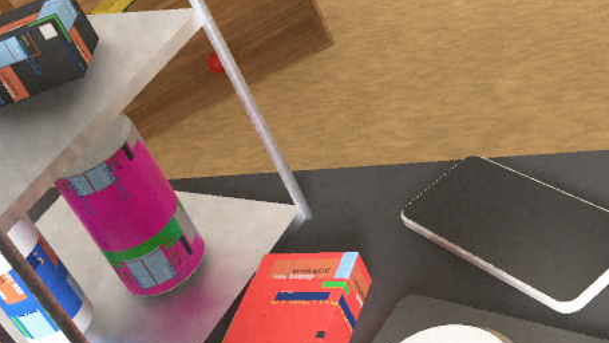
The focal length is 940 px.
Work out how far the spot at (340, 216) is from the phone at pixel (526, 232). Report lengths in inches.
5.6
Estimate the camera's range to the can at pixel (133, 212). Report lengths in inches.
24.3
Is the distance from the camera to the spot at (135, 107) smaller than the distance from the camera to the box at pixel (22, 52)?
no
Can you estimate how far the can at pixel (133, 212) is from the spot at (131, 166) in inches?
1.2
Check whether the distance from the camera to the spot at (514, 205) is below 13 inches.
no
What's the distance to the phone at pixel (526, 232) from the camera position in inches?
22.7
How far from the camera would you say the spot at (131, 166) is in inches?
23.9
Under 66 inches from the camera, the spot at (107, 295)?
yes
